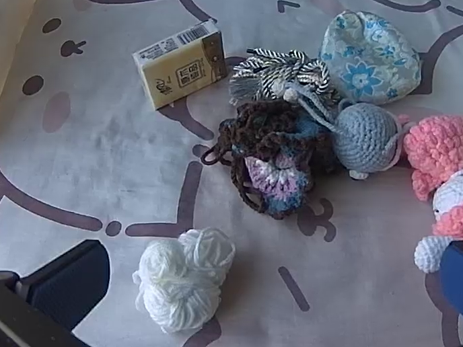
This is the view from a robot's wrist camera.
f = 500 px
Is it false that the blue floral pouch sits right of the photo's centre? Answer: no
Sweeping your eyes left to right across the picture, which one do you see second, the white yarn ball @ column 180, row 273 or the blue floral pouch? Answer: the blue floral pouch
